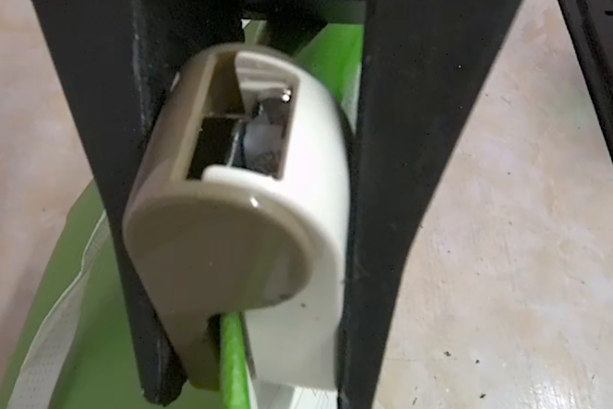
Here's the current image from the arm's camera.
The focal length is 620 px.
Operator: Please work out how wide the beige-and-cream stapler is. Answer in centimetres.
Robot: 3.1cm
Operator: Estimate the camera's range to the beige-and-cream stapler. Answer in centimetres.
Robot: 8.3cm
